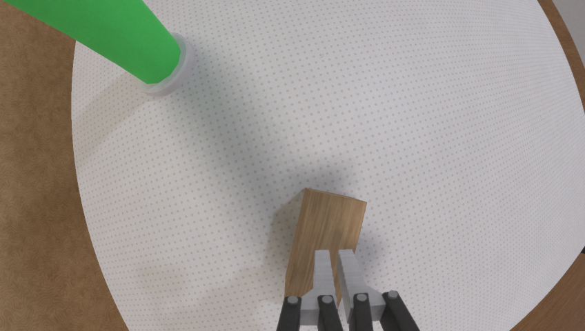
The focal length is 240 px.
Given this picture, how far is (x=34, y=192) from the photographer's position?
0.901ft

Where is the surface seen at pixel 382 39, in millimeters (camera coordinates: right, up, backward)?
(121, 170, -276)

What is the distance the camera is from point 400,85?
27.3 cm

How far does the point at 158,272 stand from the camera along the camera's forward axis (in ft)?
0.848

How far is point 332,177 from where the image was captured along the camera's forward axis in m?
0.266

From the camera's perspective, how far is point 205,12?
0.277m

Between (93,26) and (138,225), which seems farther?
(138,225)

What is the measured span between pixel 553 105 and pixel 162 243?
0.756m

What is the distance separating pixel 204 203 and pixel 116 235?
0.495ft

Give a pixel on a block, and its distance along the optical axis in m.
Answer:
(322,232), 0.194 m

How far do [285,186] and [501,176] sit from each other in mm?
328

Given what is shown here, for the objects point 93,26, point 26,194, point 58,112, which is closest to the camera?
point 93,26

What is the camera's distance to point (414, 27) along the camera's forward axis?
27.8cm

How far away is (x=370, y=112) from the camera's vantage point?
0.271 meters

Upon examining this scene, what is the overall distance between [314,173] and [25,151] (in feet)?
1.857

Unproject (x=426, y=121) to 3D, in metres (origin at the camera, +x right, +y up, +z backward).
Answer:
(0.172, 0.056, -0.271)

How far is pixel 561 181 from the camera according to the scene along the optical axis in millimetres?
269
